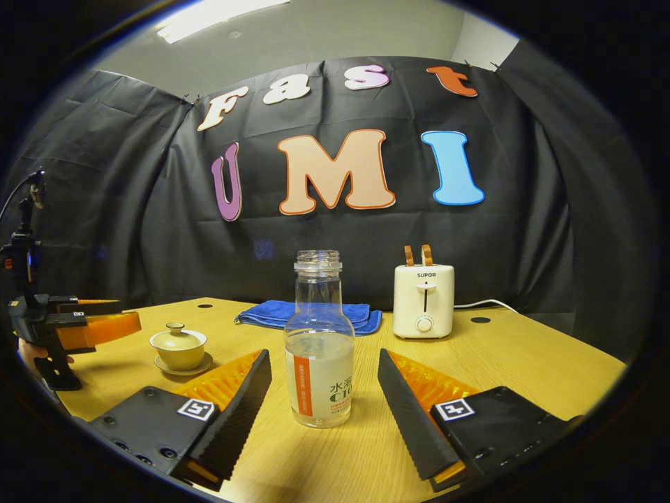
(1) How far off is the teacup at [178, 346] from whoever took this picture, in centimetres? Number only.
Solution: 23.1
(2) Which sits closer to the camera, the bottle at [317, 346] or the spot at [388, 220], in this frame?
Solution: bottle at [317, 346]
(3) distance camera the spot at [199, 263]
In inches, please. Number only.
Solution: 32.7
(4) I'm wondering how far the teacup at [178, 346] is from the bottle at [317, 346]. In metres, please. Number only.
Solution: 0.232
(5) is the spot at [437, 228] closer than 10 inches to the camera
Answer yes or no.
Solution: no
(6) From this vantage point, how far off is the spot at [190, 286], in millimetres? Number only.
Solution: 854
